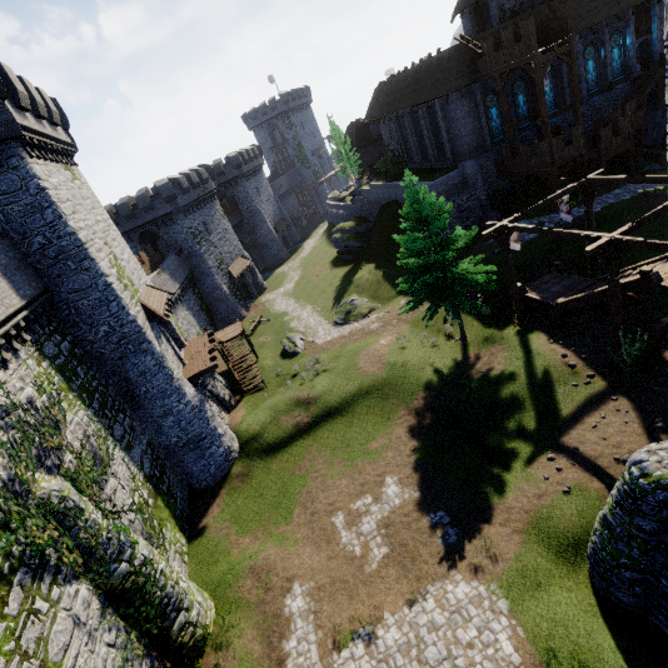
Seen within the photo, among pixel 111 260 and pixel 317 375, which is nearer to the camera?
pixel 111 260

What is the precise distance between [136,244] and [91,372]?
29.2 m

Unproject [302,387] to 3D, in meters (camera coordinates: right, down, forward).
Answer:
(-2.30, 3.73, 28.33)

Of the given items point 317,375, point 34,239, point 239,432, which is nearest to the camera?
point 34,239

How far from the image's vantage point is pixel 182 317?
38.6 metres

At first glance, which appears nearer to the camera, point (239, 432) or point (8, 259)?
point (8, 259)

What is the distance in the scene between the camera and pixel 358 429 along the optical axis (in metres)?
23.9

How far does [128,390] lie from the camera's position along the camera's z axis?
21.6m

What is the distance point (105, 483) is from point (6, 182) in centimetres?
1364

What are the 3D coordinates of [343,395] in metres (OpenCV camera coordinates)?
(0.57, 4.00, 26.16)

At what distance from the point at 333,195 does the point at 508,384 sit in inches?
2065

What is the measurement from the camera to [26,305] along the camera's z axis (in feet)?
53.0

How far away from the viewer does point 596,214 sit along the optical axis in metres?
30.3

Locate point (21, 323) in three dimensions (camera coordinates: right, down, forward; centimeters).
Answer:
(-1230, -43, 1536)

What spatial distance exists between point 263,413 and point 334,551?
36.5 feet

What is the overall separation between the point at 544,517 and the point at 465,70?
34612mm

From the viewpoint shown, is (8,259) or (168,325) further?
(168,325)

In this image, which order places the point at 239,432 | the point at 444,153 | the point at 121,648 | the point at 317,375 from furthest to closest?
the point at 444,153 → the point at 317,375 → the point at 239,432 → the point at 121,648

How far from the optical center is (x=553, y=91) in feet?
121

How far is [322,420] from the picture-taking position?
25225mm

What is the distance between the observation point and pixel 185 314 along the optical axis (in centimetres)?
3959

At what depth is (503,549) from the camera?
578 inches

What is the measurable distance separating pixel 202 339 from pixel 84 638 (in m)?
19.0
